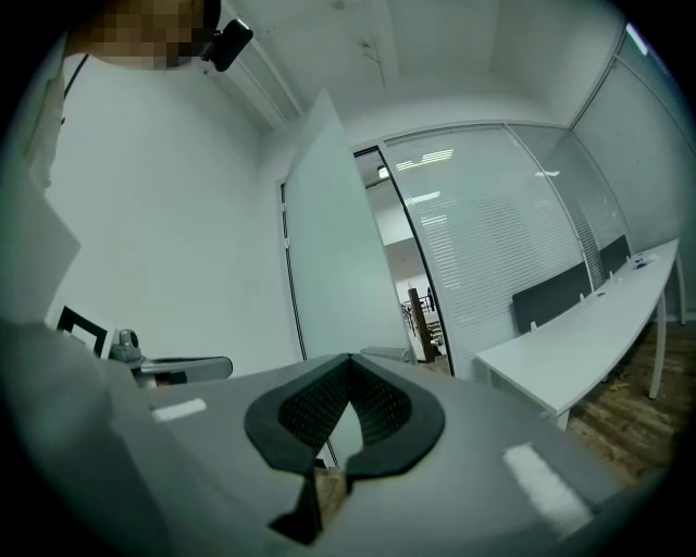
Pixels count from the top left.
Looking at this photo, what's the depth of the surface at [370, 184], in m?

Approx. 1.07 m.

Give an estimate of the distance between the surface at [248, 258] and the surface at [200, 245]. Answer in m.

Approx. 0.35 m.

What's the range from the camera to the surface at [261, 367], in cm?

Approx. 87 cm.

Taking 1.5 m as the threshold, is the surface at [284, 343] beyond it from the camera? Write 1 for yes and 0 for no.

0

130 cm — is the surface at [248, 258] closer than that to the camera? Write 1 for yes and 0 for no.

1

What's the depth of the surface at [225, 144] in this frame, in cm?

Approx. 101 cm.

